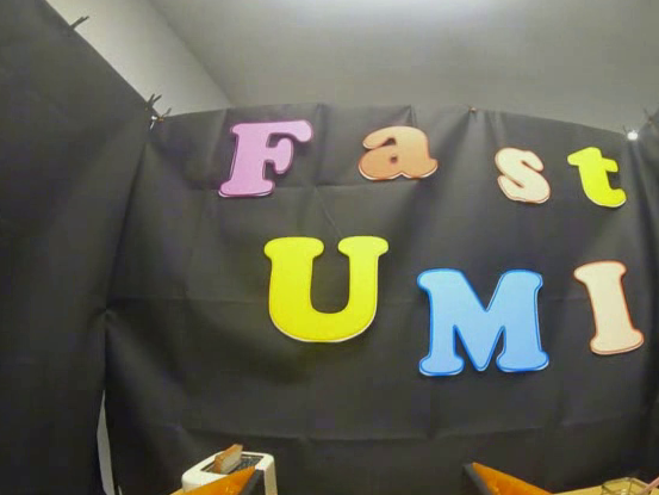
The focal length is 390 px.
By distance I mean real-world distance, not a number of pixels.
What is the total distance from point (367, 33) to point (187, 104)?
1.194m

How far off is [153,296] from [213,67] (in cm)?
229.6

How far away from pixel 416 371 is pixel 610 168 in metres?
1.025

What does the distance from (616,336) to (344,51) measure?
2338 mm

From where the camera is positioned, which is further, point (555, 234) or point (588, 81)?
point (588, 81)

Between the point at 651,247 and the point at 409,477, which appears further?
the point at 651,247

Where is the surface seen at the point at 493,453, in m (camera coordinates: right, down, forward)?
(0.374, 0.526, 0.712)

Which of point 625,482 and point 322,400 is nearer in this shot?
point 625,482

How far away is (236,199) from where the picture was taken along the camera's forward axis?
107.5 cm

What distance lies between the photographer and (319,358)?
0.857m

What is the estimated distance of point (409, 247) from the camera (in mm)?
986

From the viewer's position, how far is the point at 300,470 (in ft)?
2.406

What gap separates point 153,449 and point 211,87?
2.614 metres

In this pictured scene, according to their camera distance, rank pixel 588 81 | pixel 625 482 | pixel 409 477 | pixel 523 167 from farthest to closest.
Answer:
pixel 588 81
pixel 523 167
pixel 409 477
pixel 625 482

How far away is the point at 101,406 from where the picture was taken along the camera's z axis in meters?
0.811

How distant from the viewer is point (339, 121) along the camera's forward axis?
4.011 ft

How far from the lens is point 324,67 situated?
239.6cm

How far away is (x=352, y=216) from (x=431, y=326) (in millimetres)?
391

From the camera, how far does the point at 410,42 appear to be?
6.778ft

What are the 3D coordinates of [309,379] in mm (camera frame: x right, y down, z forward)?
(-50, 340, 835)

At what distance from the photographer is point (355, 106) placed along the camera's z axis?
1257 mm

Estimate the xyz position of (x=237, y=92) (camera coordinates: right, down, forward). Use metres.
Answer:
(-0.702, -1.371, 2.707)

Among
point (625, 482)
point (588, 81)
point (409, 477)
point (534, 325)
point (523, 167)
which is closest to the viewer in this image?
point (625, 482)
